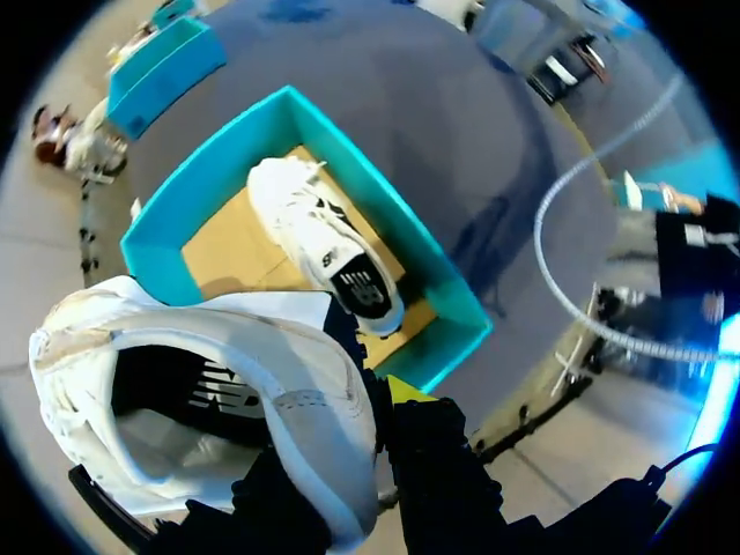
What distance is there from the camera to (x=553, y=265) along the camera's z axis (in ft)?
1.269

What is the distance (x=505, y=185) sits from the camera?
380mm

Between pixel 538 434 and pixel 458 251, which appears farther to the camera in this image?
pixel 538 434

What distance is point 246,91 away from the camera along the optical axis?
34.6 cm

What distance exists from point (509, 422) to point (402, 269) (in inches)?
59.92

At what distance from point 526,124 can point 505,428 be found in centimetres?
163.4

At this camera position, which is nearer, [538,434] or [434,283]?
[434,283]

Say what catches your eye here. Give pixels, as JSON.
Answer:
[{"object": "white shoe", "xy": [208, 427]}]

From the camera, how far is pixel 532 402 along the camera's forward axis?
3.997 ft

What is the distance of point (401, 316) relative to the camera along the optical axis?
0.799 ft

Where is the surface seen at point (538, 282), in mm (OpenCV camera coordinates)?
(323, -1, 383)

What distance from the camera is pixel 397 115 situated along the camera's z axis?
1.205 feet

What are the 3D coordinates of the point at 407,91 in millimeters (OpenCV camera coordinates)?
(78, -379, 370)

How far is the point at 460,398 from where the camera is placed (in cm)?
37.0

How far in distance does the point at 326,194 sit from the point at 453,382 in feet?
1.147

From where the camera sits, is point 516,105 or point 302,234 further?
point 516,105

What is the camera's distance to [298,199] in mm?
266

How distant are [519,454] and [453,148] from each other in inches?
63.45
